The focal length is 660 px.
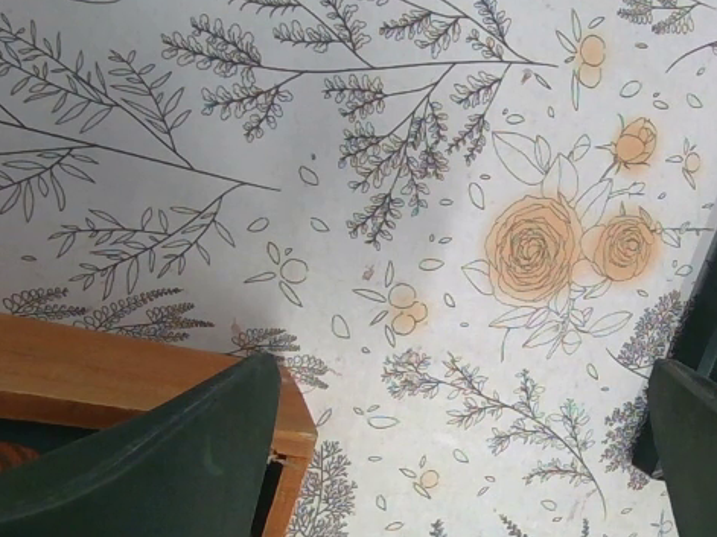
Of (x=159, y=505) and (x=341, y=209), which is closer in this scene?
(x=159, y=505)

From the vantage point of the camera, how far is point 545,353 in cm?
23.9

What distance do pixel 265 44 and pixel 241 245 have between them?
0.06m

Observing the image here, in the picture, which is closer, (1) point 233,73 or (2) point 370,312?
(1) point 233,73

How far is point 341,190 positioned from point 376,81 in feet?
0.11

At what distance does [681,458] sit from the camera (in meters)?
0.12

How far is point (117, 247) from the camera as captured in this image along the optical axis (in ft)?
0.63

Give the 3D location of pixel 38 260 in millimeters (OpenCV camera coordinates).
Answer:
(-82, -2, 189)

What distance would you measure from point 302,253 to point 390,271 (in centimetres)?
2.9

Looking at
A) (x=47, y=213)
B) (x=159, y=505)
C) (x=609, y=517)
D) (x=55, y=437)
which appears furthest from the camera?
(x=609, y=517)

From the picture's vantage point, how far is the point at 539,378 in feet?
0.79

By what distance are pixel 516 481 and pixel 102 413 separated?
160 millimetres

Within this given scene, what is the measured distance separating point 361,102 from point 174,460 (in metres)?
0.13

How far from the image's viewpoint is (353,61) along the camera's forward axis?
19.8cm

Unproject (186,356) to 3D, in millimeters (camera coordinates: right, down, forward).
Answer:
(-47, 25, 196)

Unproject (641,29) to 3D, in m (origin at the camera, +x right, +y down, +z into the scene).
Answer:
(0.100, -0.085, 0.220)

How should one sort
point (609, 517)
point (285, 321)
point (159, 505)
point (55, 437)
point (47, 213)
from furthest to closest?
1. point (609, 517)
2. point (285, 321)
3. point (47, 213)
4. point (55, 437)
5. point (159, 505)

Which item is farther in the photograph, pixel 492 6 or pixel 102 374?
pixel 492 6

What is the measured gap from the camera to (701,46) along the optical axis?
0.23 metres

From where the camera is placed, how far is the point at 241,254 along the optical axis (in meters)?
0.20

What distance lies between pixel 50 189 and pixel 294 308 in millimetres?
72

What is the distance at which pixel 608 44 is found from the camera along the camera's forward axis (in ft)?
0.71

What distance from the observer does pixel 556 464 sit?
25.3cm
